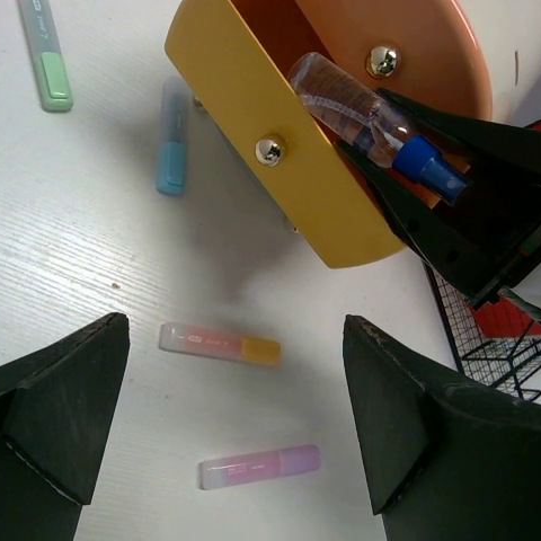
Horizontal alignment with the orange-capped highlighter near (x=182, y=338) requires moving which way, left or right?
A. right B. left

B.

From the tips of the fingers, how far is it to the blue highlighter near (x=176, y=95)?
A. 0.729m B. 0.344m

B.

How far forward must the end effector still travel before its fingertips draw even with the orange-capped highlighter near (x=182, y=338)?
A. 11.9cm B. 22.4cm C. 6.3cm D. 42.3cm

A.

